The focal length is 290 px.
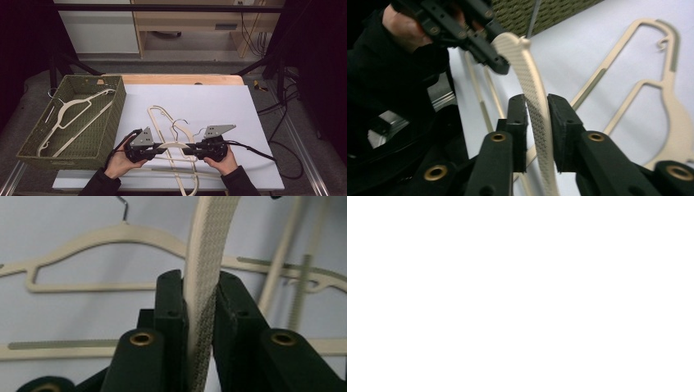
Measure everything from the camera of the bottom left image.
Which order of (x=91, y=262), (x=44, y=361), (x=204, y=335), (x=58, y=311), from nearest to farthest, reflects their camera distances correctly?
(x=204, y=335) → (x=44, y=361) → (x=58, y=311) → (x=91, y=262)

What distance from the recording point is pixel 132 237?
0.257m

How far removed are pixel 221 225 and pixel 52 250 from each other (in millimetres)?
199

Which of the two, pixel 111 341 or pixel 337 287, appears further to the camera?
pixel 337 287

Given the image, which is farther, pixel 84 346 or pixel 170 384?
pixel 84 346

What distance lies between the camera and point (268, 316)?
0.217m

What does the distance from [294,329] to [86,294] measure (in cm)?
16.3

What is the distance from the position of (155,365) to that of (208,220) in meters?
0.050

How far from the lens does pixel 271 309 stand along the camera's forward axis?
22.0cm

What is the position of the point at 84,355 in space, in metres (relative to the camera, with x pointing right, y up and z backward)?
(-0.063, -0.043, -0.202)

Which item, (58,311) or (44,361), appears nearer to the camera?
(44,361)

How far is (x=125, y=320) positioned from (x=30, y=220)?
5.90 inches

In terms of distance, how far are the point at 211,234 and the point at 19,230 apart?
24.0cm

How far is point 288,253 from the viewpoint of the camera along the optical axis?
0.812ft

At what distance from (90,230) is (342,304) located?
8.77 inches

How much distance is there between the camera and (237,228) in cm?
26.3

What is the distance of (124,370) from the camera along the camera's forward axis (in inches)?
2.50

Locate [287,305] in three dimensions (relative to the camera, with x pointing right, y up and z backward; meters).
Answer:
(0.087, -0.009, -0.222)

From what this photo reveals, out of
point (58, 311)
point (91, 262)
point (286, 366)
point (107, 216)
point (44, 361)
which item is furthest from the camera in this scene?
point (107, 216)

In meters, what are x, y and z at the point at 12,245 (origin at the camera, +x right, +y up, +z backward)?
(-0.149, 0.045, -0.257)

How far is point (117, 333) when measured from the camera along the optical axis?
0.696 ft

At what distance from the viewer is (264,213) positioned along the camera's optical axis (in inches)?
10.70

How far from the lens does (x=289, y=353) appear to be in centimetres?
6.9
